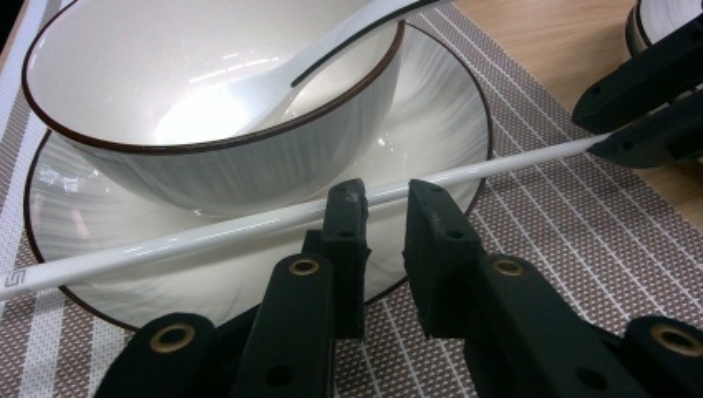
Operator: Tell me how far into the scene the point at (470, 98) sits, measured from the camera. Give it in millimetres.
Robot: 152
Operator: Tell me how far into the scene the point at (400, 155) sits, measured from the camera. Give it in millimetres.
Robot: 162
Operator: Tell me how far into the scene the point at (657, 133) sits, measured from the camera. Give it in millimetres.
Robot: 110
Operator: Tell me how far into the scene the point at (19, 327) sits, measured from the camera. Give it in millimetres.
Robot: 133
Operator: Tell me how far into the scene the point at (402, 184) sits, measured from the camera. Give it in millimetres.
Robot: 110
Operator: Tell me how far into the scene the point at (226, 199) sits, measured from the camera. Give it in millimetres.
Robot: 100
